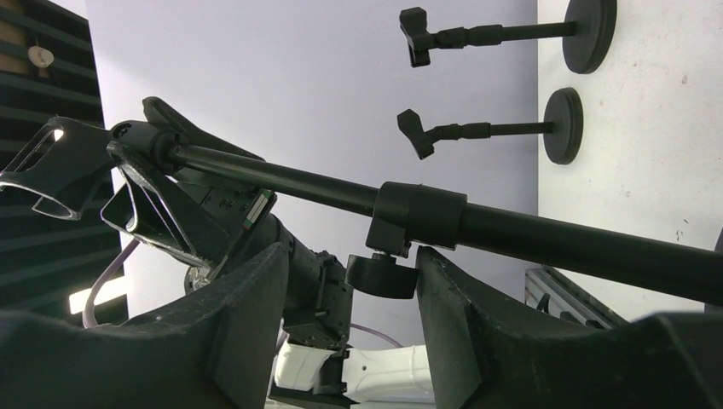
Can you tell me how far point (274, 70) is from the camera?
2.530 feet

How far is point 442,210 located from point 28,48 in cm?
254.3

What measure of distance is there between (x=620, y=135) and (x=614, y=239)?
376 mm

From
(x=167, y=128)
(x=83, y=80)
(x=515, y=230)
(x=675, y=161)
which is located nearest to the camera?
(x=515, y=230)

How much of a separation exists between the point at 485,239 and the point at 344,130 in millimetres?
669

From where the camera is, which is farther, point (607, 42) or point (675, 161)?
point (607, 42)

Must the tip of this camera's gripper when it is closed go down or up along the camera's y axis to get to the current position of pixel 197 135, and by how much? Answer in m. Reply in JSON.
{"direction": "up", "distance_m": 0.056}

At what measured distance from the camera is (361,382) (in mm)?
514

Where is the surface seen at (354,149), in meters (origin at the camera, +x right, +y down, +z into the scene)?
(-0.009, -0.112, 0.765)

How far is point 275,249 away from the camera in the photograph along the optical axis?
0.444 feet

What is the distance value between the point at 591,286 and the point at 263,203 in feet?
1.474

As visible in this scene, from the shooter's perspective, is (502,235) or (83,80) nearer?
(502,235)

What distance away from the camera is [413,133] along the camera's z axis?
0.569 m

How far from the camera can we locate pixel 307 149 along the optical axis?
0.778 m

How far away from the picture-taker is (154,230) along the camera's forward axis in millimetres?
253

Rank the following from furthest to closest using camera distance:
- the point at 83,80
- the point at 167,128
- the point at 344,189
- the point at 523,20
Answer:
1. the point at 83,80
2. the point at 523,20
3. the point at 167,128
4. the point at 344,189

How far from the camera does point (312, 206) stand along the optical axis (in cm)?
78.6

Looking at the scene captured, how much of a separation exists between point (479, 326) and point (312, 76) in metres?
0.755

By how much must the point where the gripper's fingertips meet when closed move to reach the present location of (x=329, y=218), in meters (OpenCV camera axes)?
(-0.059, 0.013, 0.635)

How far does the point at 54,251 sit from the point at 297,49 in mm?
1999

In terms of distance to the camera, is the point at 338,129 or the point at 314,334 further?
the point at 338,129

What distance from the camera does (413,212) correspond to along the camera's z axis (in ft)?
0.411

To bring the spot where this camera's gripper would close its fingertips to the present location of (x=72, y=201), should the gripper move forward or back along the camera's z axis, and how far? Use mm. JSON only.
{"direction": "forward", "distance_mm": 41}

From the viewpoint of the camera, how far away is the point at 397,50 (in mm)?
734

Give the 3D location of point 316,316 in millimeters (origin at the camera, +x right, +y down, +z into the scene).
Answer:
(-38, 101, 330)

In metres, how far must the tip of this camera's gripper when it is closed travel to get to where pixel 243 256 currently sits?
0.121

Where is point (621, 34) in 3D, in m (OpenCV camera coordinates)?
(0.283, -0.183, 0.394)
